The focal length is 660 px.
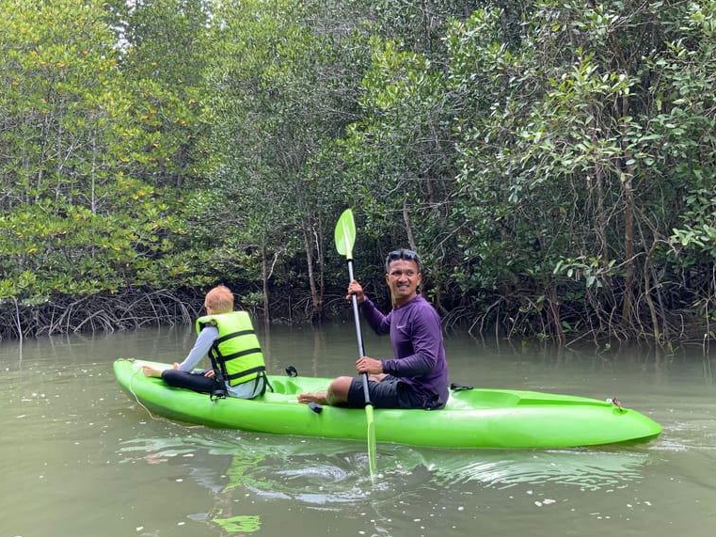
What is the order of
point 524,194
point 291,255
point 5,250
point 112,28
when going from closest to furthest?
point 524,194 → point 5,250 → point 291,255 → point 112,28

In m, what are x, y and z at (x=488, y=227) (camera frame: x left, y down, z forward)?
(-1.45, -0.46, 7.21)

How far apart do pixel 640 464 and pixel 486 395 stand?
44.0 inches

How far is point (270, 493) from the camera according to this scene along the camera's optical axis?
2978 mm

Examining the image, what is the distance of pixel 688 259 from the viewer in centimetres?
666

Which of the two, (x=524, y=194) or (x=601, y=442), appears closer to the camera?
(x=601, y=442)

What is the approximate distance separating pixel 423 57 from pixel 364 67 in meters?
1.48

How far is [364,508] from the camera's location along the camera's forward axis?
274 cm

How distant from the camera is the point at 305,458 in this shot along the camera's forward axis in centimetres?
354

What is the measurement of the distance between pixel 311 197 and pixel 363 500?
27.8 feet

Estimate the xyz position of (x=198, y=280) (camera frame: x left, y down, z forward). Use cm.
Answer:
(296, 23, 1226)

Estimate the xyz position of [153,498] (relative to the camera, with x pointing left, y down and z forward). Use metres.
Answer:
(0.92, 1.04, 2.97)

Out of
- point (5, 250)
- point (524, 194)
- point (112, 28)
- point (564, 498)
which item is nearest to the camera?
point (564, 498)

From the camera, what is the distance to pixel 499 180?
22.6 feet

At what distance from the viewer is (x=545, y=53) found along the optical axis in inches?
247

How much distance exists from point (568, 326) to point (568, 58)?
295 centimetres

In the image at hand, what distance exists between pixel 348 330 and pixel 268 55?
14.7ft

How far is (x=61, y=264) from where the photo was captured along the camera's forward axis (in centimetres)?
1088

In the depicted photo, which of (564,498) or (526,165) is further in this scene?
(526,165)

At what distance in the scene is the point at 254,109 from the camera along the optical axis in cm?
1071

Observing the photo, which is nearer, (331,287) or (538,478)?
(538,478)

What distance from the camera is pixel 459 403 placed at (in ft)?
13.5

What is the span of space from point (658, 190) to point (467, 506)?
514 centimetres
